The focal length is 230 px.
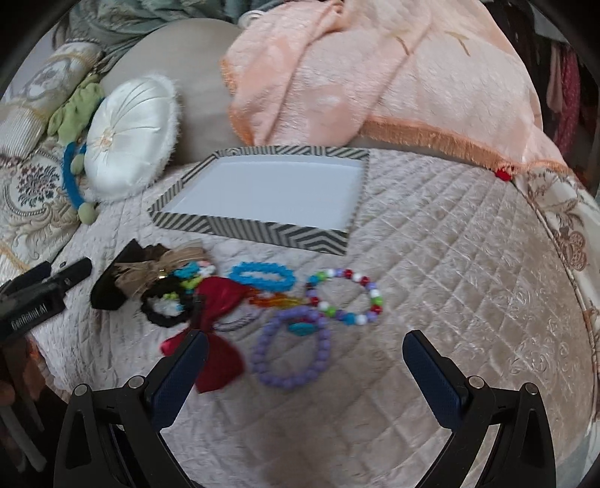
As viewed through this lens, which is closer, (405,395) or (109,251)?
(405,395)

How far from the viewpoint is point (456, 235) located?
258 mm

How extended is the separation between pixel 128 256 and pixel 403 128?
1.768 ft

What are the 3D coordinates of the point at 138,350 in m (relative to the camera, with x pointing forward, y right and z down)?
(0.194, -0.179, 0.092)

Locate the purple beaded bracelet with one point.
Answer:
(291, 351)

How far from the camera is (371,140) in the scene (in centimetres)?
43.7

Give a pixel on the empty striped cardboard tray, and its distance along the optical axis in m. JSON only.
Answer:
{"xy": [263, 225], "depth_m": 0.254}

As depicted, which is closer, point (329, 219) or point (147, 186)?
point (329, 219)

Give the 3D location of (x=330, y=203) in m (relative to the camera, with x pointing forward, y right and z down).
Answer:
(0.318, 0.040, -0.089)

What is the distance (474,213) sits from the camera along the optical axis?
28.5 centimetres

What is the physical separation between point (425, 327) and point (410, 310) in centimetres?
2.3

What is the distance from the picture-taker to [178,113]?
1.416ft

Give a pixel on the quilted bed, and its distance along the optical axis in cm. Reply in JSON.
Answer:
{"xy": [450, 262], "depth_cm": 23.0}

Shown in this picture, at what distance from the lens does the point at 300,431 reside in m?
0.142

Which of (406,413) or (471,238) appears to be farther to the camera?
(471,238)

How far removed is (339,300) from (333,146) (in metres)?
0.384

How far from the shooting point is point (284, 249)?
27.2 cm

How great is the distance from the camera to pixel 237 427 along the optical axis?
0.479ft

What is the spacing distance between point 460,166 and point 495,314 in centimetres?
37.8

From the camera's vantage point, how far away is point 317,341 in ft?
0.619
